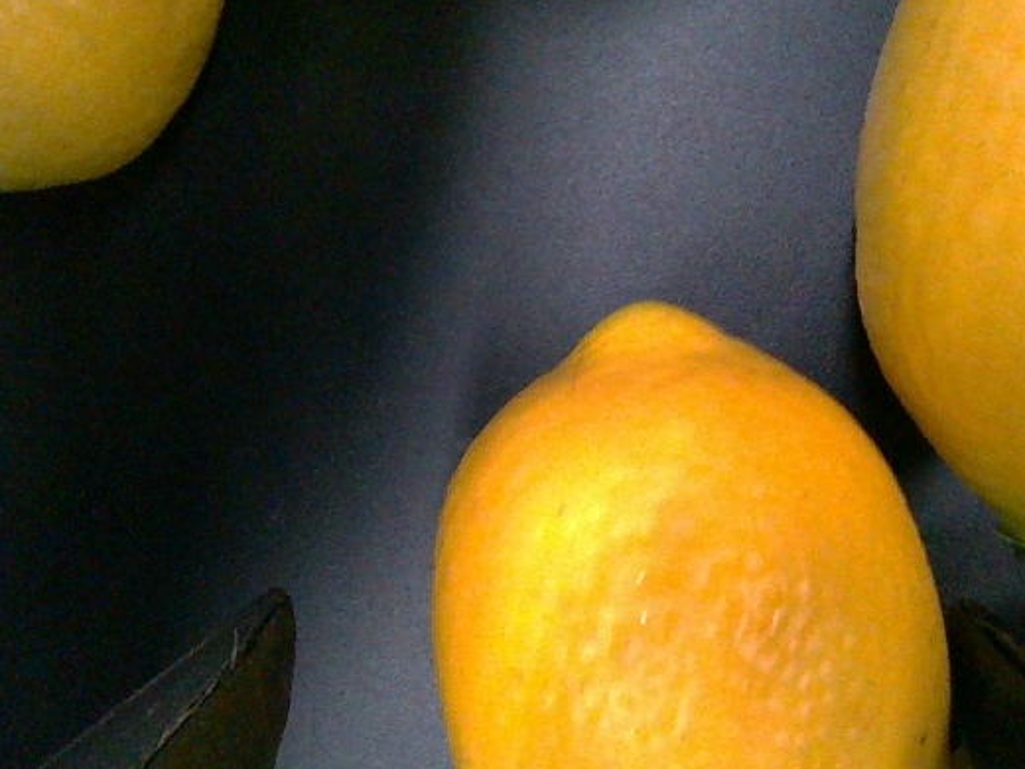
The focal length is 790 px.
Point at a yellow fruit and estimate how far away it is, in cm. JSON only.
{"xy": [690, 643], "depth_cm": 7.2}
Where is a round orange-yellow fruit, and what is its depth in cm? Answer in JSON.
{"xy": [60, 68], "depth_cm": 10.5}
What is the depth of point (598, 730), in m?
0.072
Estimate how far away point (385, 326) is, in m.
0.137
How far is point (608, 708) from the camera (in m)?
0.072
